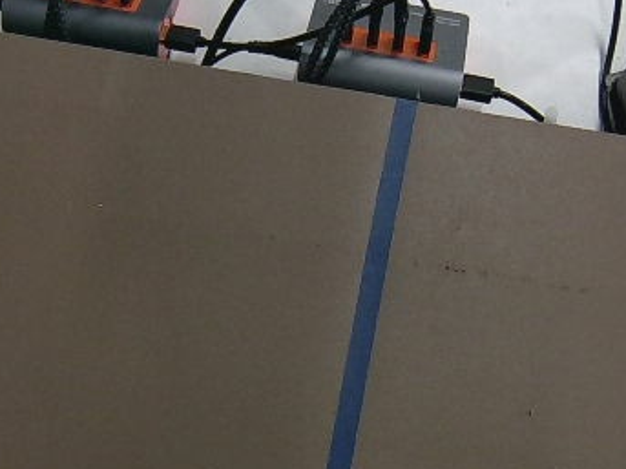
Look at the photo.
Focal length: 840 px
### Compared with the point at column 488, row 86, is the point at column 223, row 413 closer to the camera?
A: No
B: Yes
B

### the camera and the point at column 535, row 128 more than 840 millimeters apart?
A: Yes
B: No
B

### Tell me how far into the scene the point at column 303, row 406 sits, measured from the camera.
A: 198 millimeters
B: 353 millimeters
B

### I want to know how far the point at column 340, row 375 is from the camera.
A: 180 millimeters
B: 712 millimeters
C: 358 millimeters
C

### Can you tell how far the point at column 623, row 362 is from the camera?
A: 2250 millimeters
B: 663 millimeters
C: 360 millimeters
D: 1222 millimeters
C

